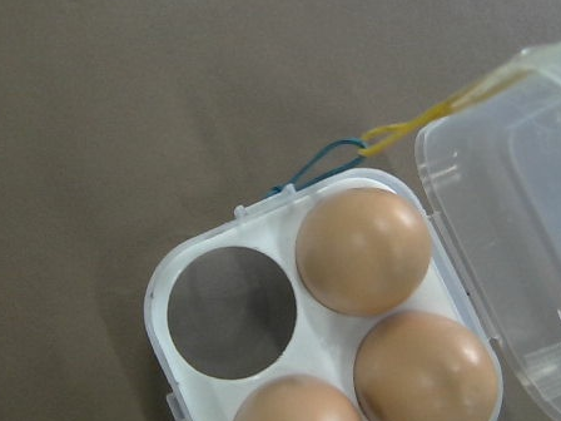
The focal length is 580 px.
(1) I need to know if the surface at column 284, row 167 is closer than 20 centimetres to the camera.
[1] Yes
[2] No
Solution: 2
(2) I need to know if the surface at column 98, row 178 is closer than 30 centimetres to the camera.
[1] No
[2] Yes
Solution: 2
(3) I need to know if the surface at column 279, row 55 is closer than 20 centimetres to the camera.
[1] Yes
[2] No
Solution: 2
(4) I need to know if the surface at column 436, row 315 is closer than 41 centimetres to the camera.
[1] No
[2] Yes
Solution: 2
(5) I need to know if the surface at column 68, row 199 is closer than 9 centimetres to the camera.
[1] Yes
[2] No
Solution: 2
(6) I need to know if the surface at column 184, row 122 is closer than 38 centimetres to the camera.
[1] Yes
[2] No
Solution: 1
